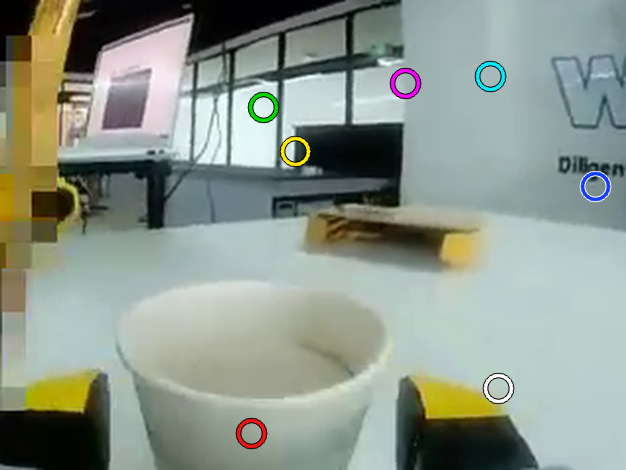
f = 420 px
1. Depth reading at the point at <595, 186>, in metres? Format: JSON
{"estimate_m": 2.14}
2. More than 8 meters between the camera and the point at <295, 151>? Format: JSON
{"estimate": false}
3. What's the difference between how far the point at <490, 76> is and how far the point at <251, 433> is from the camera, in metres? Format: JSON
{"estimate_m": 2.32}
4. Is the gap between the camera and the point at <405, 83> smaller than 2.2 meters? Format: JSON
{"estimate": false}
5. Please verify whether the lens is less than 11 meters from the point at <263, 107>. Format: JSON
{"estimate": true}
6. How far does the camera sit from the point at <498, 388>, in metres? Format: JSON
{"estimate_m": 0.22}
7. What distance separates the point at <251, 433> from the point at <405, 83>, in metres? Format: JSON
{"estimate_m": 3.00}
